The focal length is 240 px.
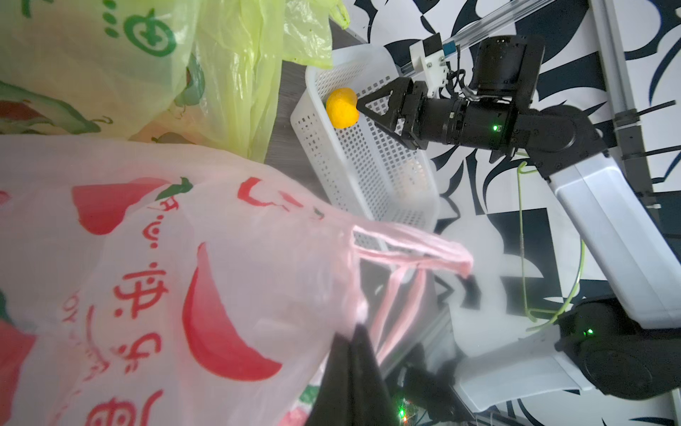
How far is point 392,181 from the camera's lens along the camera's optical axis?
0.580 m

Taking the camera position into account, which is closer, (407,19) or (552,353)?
(552,353)

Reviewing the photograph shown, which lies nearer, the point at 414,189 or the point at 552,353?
the point at 552,353

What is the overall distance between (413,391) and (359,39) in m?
0.770

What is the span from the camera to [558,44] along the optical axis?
56.2 cm

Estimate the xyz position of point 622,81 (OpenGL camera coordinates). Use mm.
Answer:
(561, 236, -484)

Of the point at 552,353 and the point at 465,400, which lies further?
the point at 465,400

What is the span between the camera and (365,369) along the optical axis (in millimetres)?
70

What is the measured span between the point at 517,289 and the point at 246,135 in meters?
0.749

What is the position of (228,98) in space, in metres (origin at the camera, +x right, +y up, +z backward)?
(-0.089, 0.075, -0.179)

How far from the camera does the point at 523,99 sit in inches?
10.27

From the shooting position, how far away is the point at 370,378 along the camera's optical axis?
0.219 feet

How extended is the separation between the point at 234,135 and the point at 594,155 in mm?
344

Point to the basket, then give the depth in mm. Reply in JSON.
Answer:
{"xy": [368, 165], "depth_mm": 537}

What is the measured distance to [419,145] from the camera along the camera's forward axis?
0.358m

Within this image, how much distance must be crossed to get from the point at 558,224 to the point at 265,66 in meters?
0.713

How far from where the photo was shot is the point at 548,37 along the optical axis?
1.877ft

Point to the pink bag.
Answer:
[184,277]

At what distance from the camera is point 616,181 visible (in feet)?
0.769
